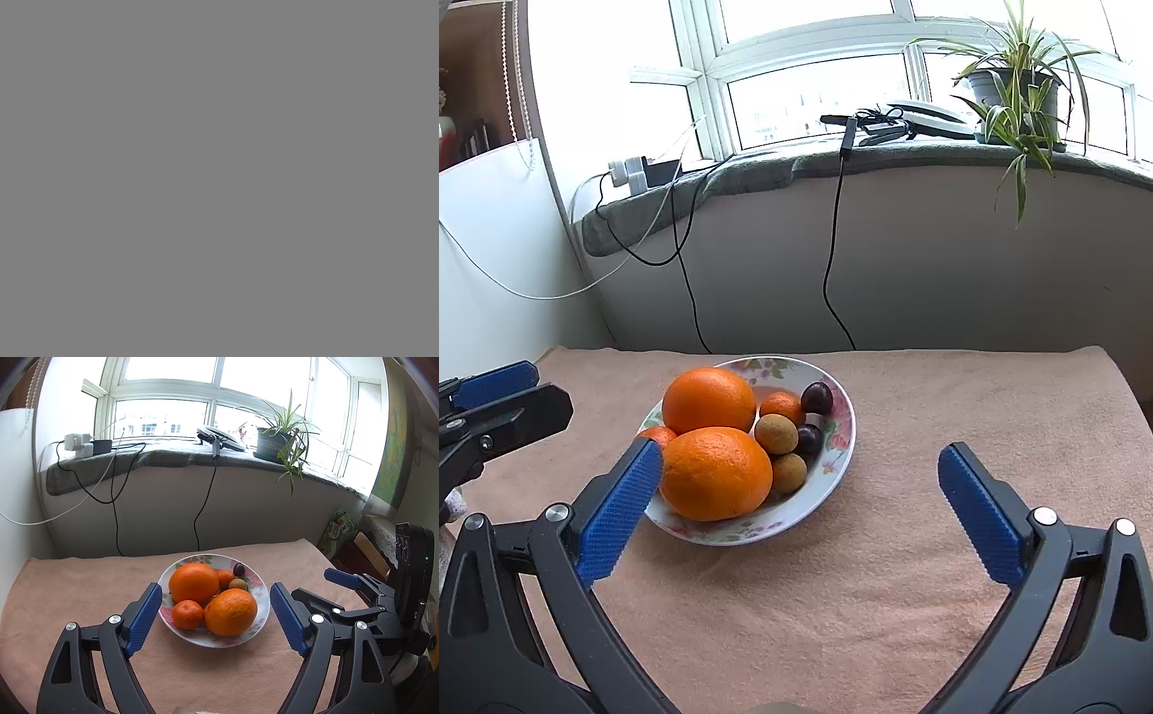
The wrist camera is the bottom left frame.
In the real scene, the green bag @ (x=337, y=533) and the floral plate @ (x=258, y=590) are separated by 68.7 centimeters, point to point.
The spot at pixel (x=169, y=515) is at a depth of 44.3 centimeters.
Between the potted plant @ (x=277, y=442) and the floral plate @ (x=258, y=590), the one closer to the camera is the floral plate.
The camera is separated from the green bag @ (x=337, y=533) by 68.3 centimeters.
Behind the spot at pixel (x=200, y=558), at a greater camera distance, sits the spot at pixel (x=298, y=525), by 34.4 centimeters.
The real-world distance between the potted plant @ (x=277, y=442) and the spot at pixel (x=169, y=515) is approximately 41.4 centimeters.
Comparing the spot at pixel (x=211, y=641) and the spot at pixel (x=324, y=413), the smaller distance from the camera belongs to the spot at pixel (x=211, y=641).
